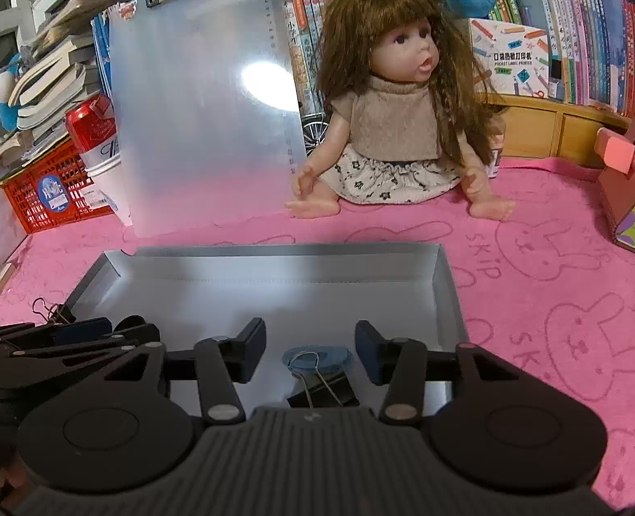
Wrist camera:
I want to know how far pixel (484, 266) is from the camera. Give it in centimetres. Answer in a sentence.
Pixel (484, 266) is at a depth of 21.2 centimetres.

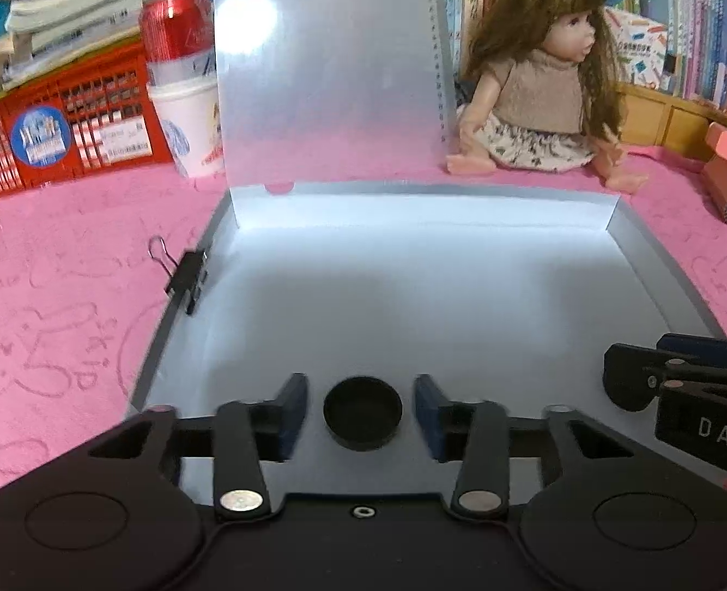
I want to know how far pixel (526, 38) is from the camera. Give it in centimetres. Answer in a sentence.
Pixel (526, 38) is at a depth of 29.8 centimetres.

